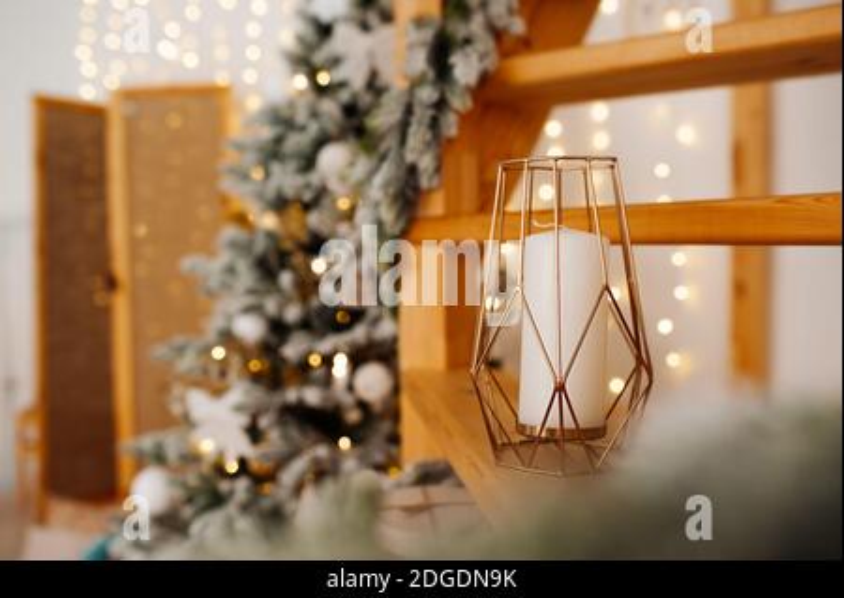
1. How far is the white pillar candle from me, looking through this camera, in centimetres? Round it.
97
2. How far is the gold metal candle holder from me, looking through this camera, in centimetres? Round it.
99
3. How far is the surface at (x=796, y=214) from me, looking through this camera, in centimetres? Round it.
94
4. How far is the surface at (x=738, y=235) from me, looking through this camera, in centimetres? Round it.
97
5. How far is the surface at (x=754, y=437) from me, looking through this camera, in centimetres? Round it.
115
